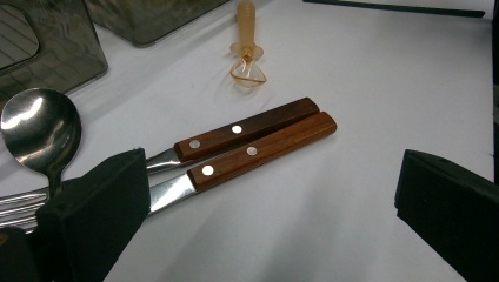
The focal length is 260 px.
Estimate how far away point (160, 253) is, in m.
0.118
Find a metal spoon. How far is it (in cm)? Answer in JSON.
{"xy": [41, 125], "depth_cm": 13.6}
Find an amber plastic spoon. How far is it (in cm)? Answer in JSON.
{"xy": [247, 65], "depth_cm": 20.6}
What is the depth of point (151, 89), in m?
0.181
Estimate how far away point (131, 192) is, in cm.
7.3
